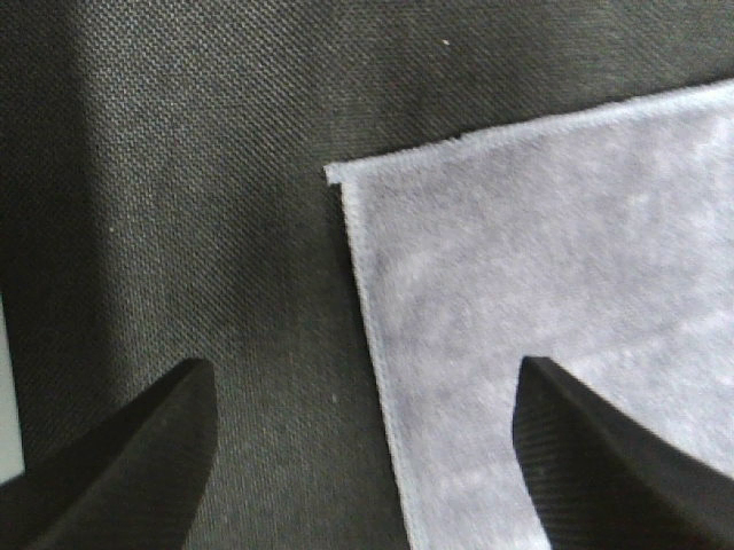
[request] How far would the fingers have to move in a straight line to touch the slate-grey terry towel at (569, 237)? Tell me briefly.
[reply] 96 mm.
